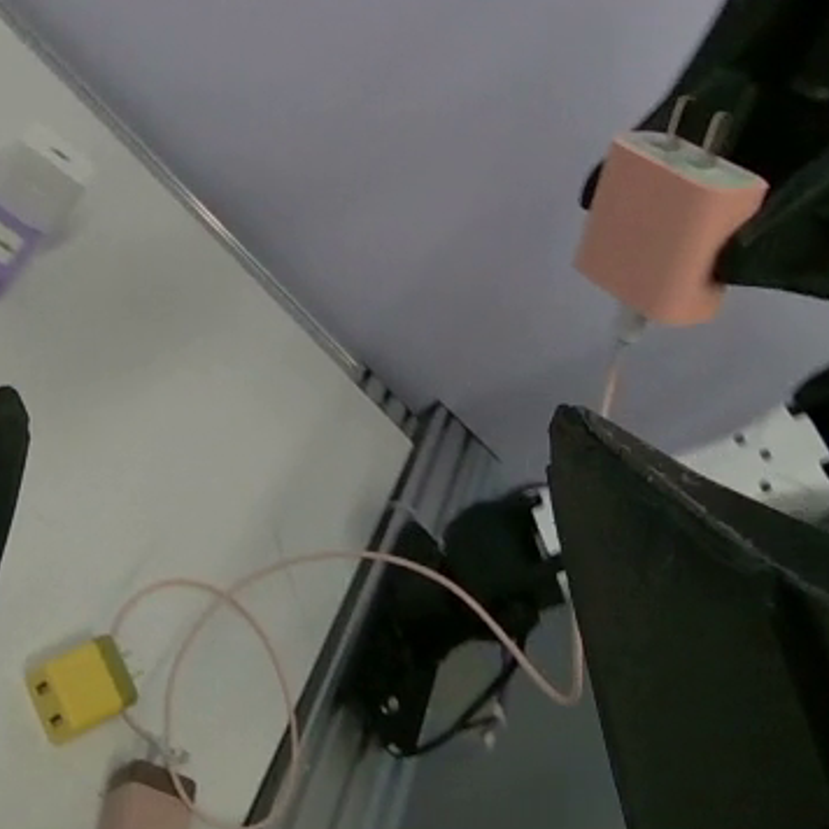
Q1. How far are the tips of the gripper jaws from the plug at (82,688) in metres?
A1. 0.395 m

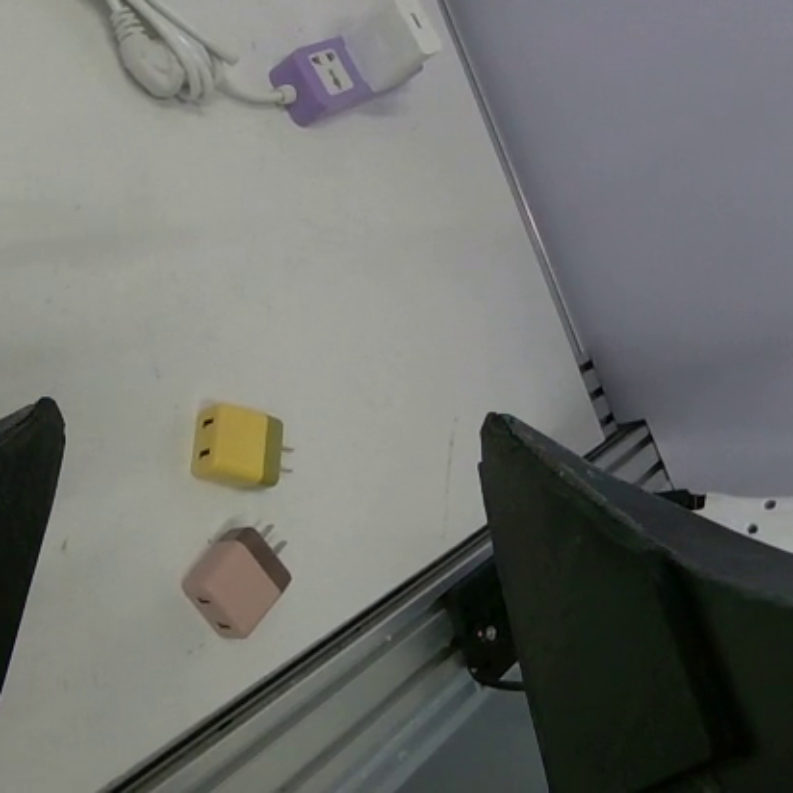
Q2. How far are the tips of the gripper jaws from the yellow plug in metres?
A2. 0.278 m

